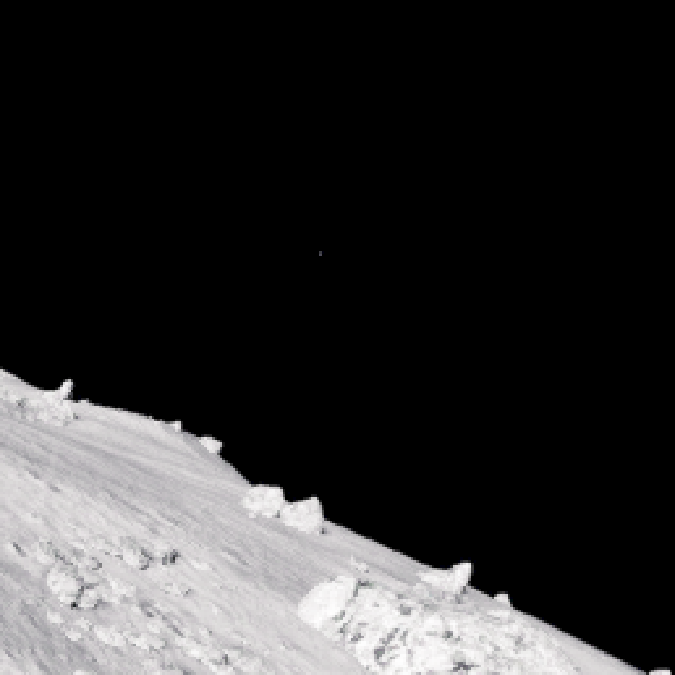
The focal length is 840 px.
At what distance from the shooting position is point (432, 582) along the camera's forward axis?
61471 millimetres

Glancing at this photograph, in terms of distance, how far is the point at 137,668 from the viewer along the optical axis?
23314 mm

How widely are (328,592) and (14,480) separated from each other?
1372 cm

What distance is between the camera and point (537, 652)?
3345cm

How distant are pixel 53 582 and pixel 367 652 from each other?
43.6 feet

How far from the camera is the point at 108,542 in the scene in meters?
30.9

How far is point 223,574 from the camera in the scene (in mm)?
34890

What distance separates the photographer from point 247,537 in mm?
45994

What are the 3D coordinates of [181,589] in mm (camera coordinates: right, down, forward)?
(-5628, 9209, 29837)

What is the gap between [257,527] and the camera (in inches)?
2141

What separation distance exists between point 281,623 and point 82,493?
36.8ft

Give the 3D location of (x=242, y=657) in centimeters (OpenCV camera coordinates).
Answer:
(-313, 1054, 2700)

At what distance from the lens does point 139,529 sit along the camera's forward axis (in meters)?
35.4

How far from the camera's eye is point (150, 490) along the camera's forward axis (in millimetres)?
47962

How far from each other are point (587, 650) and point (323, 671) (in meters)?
38.1

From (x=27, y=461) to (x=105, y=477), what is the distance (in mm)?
6626

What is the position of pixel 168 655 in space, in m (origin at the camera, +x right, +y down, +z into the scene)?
(-5.13, 9.72, 25.04)
